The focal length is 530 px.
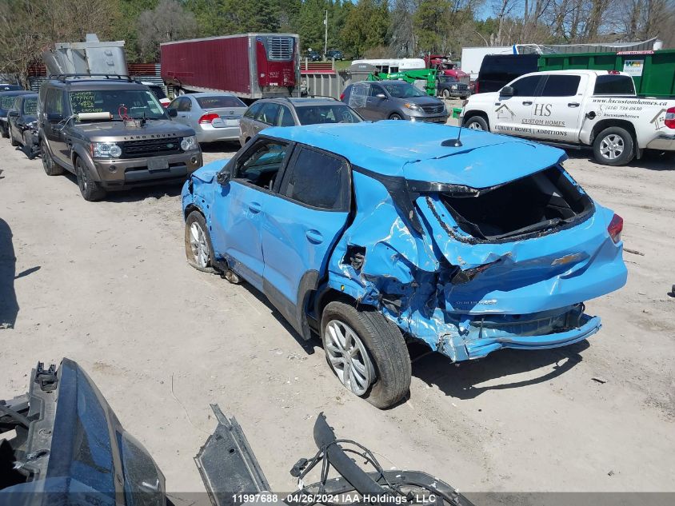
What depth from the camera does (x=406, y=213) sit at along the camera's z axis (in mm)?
3277

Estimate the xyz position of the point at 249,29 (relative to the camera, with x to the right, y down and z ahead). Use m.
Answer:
(-12.95, -32.99, 78.32)

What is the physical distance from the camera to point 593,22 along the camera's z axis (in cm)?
3883

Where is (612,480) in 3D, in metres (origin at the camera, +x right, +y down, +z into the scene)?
(1.59, 1.32, 3.06)

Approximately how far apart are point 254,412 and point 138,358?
1.31 m

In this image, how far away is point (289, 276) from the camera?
4.11m

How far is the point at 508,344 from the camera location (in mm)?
3405

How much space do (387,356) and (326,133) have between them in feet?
6.13

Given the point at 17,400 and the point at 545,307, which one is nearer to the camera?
the point at 17,400

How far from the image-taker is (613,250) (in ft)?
12.3

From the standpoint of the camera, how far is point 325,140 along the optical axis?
4.05 metres

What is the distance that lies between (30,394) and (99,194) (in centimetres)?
775

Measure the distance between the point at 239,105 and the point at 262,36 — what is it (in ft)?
24.0

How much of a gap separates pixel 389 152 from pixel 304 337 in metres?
1.51

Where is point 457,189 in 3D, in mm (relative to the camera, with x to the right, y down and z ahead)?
(731, -386, 3236)

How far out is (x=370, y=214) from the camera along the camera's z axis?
11.4ft

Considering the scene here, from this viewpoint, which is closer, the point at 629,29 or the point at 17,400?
the point at 17,400

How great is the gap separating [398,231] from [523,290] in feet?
2.87

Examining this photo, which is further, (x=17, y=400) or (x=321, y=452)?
(x=321, y=452)

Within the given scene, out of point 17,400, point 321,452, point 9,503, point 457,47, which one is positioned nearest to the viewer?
point 9,503

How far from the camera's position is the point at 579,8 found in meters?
40.1

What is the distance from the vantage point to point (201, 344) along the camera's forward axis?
4595mm

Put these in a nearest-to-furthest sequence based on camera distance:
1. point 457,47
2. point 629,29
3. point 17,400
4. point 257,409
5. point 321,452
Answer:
point 17,400 < point 321,452 < point 257,409 < point 629,29 < point 457,47
